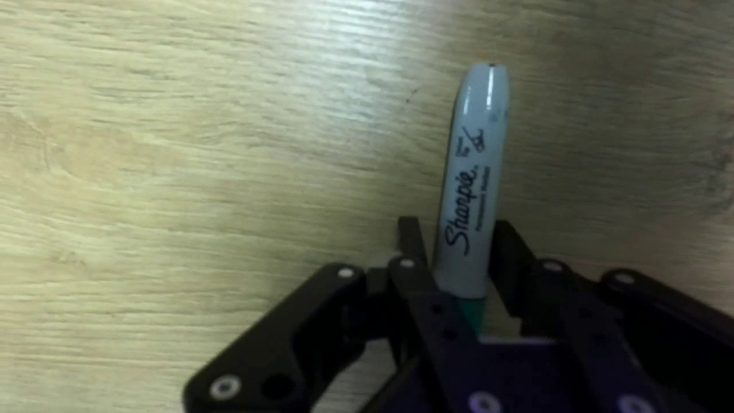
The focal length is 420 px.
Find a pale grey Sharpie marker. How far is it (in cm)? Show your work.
Location: (473, 172)
Edge pixels: (441, 194), (497, 201)
Size in pixels = √((497 - 441)² + (201 - 194)²) = 56 px
True size ≈ 2.1 cm
Depth = focal length × true size / size in pixels = 420 × 2.1 / 56 = 15.8 cm
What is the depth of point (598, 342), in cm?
8.7
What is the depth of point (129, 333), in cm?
18.7
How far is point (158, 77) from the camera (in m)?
0.165
